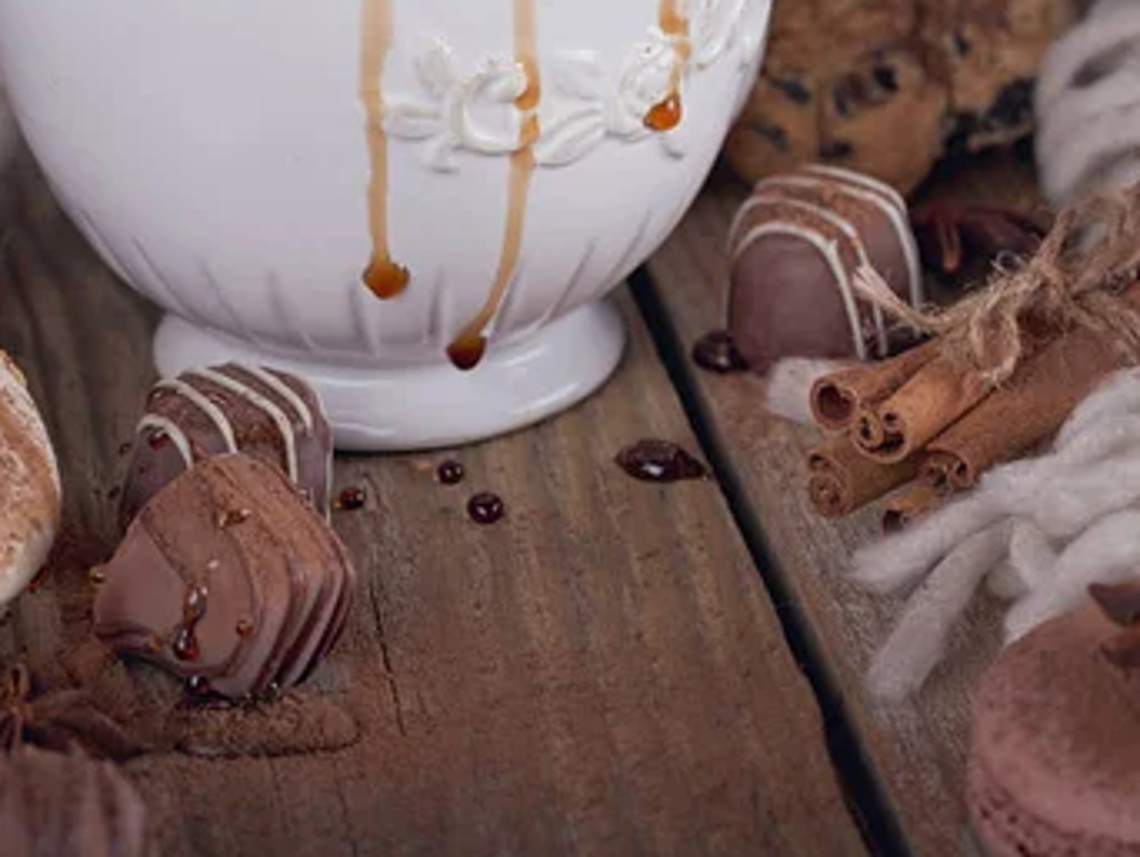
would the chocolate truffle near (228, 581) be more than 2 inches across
no
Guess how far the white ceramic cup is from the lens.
20.0 inches from the camera.
